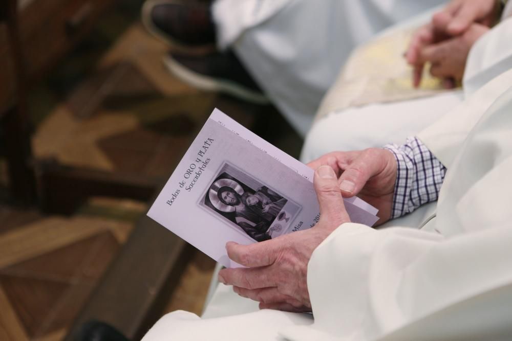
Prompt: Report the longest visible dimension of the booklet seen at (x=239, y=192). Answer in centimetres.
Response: Somewhere around 17.7cm.

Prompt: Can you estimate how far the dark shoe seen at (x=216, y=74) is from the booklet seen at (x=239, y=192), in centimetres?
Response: approx 69.2cm

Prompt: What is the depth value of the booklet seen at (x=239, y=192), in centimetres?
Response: About 75.3cm.

